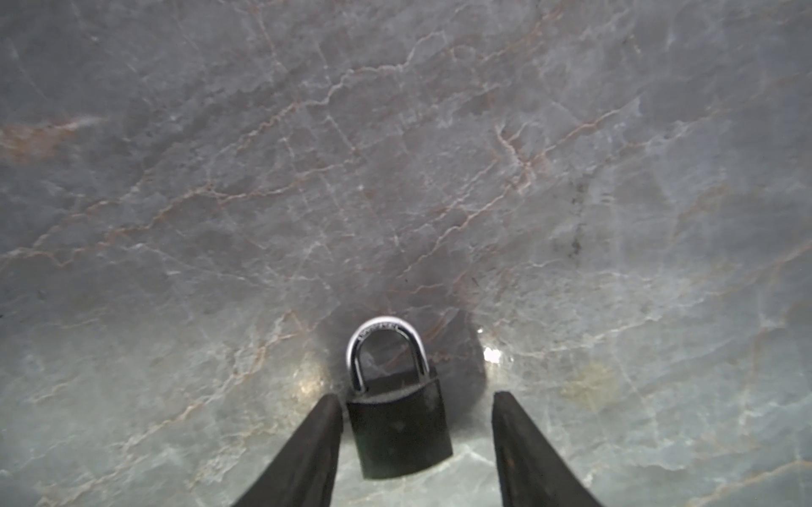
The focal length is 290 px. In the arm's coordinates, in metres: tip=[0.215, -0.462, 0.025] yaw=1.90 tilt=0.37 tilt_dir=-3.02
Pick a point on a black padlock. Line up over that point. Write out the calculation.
Black padlock: at (398, 430)
Where the gripper would land: (408, 414)
Offset right in the image ≈ -0.004 m
Offset up in the image ≈ -0.004 m
Image right, in the arm's axes = (cos(yaw), sin(yaw)) = (cos(1.90), sin(1.90)) = (-0.323, 0.946)
Image up, in the arm's axes = (-sin(yaw), cos(yaw)) = (-0.946, -0.323)
Move = offset right · image right + offset up · image up = -0.004 · (-0.323, 0.946) + (-0.004) · (-0.946, -0.323) = (0.005, -0.002) m
Target = tip + move = (0.215, -0.462) + (0.005, -0.002) = (0.220, -0.464) m
Length of the move = √(0.005² + (-0.002)²) = 0.005 m
Already lined up (within 0.02 m)? 0.005 < 0.02, so yes
